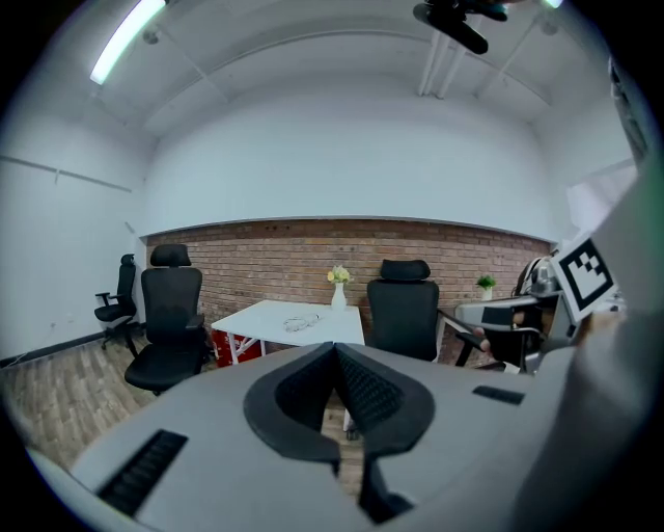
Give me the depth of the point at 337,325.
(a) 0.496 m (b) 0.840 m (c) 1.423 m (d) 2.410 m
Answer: (b) 0.840 m
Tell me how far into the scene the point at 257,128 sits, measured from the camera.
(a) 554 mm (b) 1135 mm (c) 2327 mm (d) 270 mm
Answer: (b) 1135 mm
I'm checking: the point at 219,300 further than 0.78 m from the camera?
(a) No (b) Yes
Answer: (b) Yes
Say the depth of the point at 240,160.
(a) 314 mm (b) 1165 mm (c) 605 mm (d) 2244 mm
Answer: (b) 1165 mm
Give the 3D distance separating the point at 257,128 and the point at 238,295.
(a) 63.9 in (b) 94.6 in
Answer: (a) 63.9 in
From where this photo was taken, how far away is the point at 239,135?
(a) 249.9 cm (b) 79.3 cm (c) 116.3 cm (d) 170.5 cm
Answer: (c) 116.3 cm
